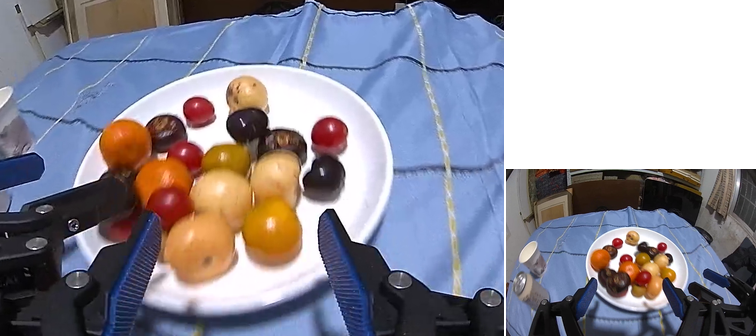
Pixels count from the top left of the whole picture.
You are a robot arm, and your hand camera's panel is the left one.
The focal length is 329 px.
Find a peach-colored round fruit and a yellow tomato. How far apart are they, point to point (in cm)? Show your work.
Peach-colored round fruit: pixel (201, 248), depth ~ 18.1 cm
Yellow tomato: pixel (271, 231), depth ~ 18.6 cm
Difference across the image ~ 4.2 cm
Depth difference = 18.6 - 18.1 = 0.5 cm
Distance = sqrt(difference across the image**2 + depth difference**2) = sqrt(4.2**2 + 0.5**2) = 4.2 cm
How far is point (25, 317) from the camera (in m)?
0.06
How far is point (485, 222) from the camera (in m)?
0.17
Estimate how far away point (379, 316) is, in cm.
6.6
